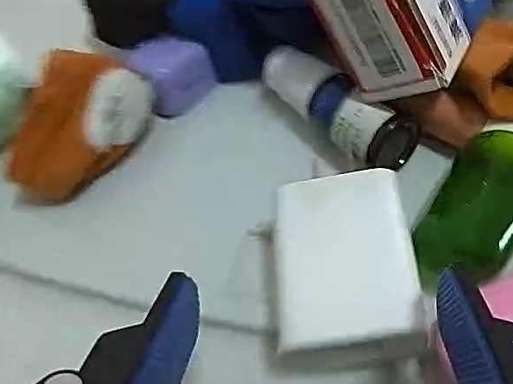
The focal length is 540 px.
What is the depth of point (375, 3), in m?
0.15
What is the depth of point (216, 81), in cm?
22.1
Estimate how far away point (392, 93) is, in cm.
16.3
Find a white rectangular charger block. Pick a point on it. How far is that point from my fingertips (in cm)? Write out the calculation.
Where the fingertips would meet: pixel (323, 295), depth ≈ 12.9 cm
White rectangular charger block: pixel (343, 251), depth ≈ 15.4 cm
Ahead = object depth - fingertip depth = 15.4 - 12.9 = 2.5 cm
Right of the fingertips ≈ 0.6 cm
Down from the fingertips ≈ -0.6 cm
Total distance = sqrt(ahead^2 + right^2 + down^2) = sqrt(2.5^2 + 0.6^2 + (-0.6)^2) = 2.6 cm
